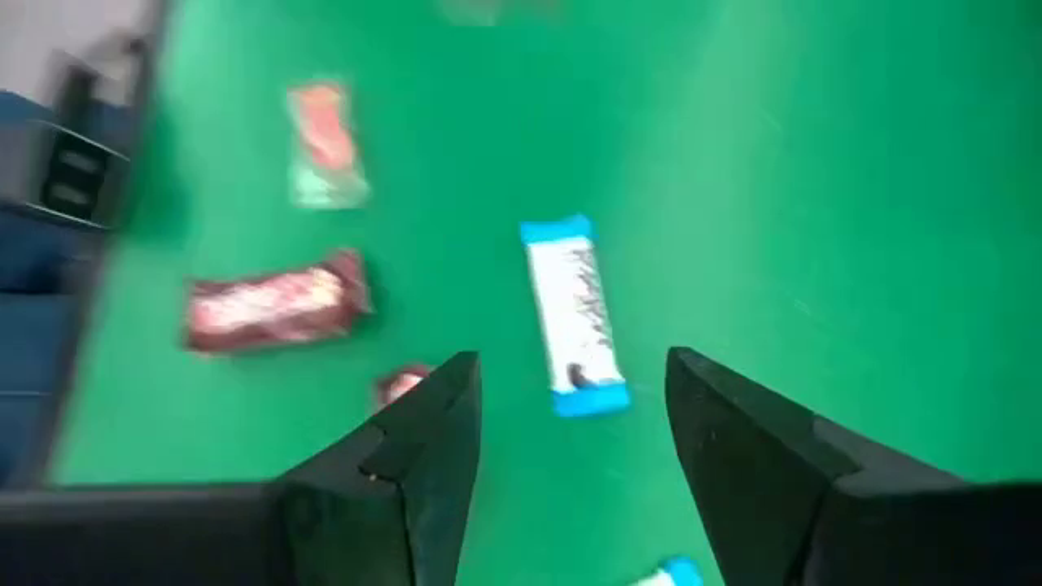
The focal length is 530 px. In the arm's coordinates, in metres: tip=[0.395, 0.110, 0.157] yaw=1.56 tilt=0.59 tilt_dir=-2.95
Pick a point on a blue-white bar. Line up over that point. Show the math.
Blue-white bar: pixel (573, 318)
Spot straight below the gripper: (581, 396)
Offset right in the picture ≈ -0.002 m
Offset up in the picture ≈ 0.038 m
Picture right, in the arm's axes = (cos(yaw), sin(yaw)) = (cos(1.56), sin(1.56)) = (0.011, 1.000)
Picture up, in the arm's axes = (-sin(yaw), cos(yaw)) = (-1.000, 0.011)
Move = offset right · picture right + offset up · picture up = -0.002 · (0.011, 1.000) + 0.038 · (-1.000, 0.011) = (-0.038, -0.002) m
Target = tip + move = (0.395, 0.110) + (-0.038, -0.002) = (0.357, 0.108) m
Distance to move = √((-0.038)² + (-0.002)²) = 0.038 m
Lined up before moving (within 0.02 m)? 0.038 ≥ 0.02, so no
